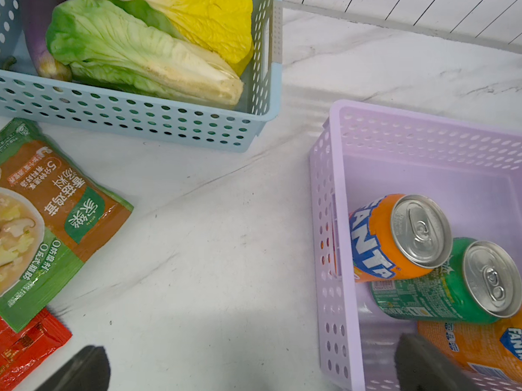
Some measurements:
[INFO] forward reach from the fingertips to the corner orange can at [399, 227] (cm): 12
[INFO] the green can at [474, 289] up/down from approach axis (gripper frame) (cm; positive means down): 7
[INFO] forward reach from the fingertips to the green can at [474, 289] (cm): 10
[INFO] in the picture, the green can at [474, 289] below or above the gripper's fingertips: above
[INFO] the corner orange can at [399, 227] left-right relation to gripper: right
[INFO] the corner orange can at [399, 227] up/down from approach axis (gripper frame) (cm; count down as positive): 3
